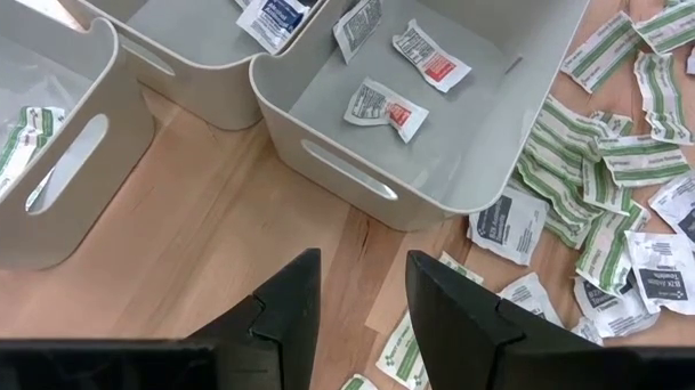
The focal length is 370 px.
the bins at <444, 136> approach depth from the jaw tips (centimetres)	17.5
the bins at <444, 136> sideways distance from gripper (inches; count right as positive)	2.8
